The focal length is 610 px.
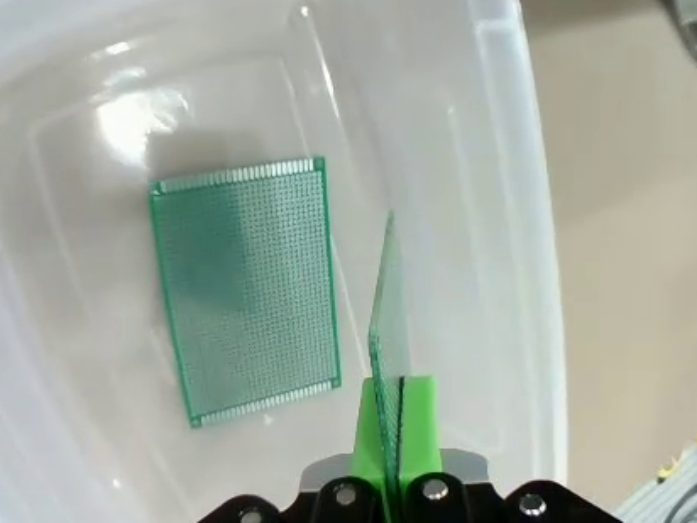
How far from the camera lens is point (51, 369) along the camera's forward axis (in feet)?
0.814

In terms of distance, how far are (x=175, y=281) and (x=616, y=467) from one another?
0.409 meters

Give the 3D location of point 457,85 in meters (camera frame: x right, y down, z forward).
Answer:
(0.040, -0.065, 0.216)

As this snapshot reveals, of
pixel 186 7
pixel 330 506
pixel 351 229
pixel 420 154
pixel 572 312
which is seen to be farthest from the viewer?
pixel 572 312

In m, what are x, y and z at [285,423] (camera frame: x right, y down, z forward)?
(-0.033, 0.084, 0.308)

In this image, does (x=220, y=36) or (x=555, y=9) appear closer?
(x=220, y=36)

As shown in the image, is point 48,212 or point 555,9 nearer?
point 48,212

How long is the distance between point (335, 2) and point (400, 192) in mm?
94

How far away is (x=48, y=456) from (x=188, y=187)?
0.475 feet

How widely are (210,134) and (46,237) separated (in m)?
0.082

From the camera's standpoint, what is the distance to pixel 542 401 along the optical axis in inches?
9.76

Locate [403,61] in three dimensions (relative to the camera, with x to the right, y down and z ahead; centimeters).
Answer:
(2.2, -8.2, 24.3)

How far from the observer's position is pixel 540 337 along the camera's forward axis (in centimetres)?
23.3

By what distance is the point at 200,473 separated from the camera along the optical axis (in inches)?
11.61

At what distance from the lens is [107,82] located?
22.6 centimetres

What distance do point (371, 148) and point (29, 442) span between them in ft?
0.699

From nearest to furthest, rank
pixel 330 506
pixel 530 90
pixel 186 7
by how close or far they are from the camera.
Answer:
pixel 330 506, pixel 530 90, pixel 186 7

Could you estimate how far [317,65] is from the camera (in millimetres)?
261

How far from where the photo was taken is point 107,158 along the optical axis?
235 mm

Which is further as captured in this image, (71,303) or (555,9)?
(555,9)

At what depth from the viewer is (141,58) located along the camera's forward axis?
0.229m

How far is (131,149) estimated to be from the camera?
0.238 meters

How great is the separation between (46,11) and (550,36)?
10.05 inches
